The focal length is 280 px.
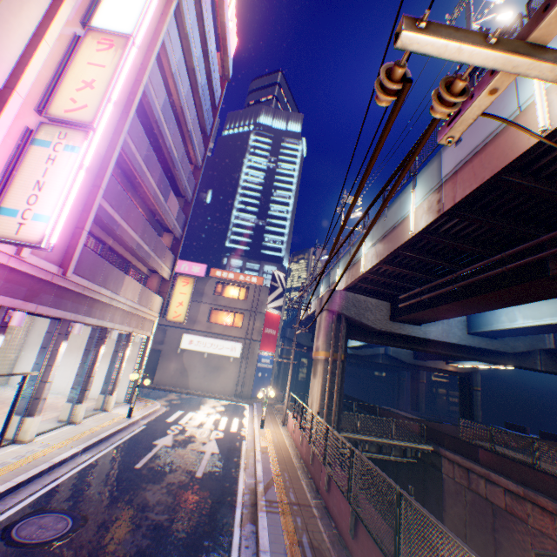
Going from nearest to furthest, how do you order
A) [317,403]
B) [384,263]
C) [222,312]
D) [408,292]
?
[384,263], [408,292], [317,403], [222,312]

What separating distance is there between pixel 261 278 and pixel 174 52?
20619mm

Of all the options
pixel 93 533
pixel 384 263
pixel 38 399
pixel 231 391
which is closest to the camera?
pixel 93 533

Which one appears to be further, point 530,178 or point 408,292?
point 408,292

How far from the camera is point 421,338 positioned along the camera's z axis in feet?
61.9

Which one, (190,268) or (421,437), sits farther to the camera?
(190,268)

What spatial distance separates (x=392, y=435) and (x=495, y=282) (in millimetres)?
14764

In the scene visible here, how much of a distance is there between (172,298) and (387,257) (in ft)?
47.4

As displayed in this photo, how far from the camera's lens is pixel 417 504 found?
4164 millimetres

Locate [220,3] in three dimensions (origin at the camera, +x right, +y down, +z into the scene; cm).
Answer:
(-413, -1958, 1986)

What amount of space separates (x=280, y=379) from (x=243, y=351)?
1637 cm

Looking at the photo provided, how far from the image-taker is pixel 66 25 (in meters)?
8.07

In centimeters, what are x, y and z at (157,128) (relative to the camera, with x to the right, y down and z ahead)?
(-632, -787, 1459)

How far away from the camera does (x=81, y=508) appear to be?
6.84m

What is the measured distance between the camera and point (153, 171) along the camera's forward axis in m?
14.7

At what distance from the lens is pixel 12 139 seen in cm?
710

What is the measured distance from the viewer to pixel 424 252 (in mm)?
12383

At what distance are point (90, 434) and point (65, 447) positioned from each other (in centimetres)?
167

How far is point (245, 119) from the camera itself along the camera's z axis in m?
71.3

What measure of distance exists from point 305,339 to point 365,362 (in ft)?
76.7

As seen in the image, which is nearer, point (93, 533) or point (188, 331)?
point (93, 533)

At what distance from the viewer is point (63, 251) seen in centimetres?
955

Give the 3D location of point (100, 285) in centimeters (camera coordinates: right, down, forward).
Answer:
(-749, 27, 1173)
